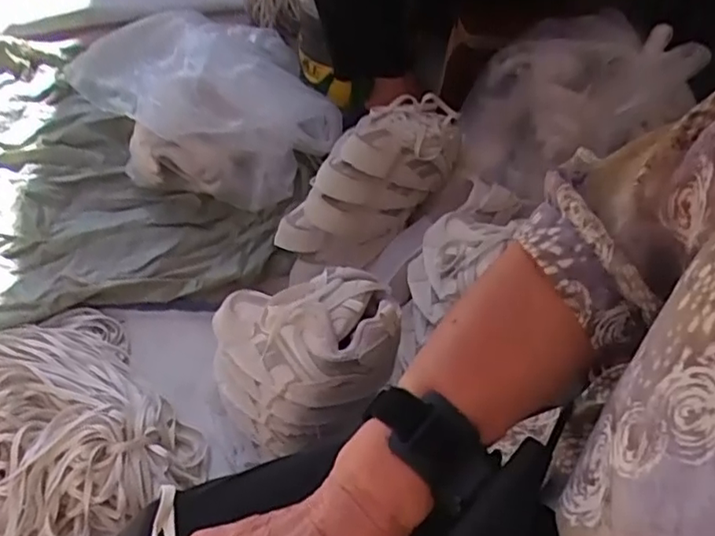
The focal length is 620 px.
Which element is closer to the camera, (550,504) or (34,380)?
(550,504)

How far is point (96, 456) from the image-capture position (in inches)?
29.08

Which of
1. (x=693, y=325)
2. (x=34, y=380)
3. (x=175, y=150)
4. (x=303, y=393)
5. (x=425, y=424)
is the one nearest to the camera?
(x=693, y=325)

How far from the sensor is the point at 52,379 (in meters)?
0.809

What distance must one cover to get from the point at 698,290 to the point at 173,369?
2.577 feet

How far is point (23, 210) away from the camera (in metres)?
1.049

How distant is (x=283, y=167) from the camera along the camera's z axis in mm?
1121

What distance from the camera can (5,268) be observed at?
1.007 metres

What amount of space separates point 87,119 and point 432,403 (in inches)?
45.62

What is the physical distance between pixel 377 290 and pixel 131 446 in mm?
367

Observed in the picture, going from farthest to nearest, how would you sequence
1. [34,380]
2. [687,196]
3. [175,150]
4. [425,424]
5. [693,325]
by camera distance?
1. [175,150]
2. [34,380]
3. [425,424]
4. [687,196]
5. [693,325]

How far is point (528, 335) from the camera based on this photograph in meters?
0.310

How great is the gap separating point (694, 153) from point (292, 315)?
1.310 feet

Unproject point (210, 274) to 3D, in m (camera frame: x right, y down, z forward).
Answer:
(-0.231, 0.011, 0.981)

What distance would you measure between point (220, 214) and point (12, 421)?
0.483m

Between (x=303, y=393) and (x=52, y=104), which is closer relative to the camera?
(x=303, y=393)

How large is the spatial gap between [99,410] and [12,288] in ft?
1.008

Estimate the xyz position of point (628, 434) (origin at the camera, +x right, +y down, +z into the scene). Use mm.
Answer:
(103, 63, 233)

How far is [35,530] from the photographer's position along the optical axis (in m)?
0.731

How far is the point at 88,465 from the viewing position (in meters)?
0.727

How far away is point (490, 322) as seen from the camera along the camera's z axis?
31.5 centimetres

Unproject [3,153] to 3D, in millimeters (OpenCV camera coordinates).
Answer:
(-659, -213, 1175)

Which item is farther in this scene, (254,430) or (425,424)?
(254,430)
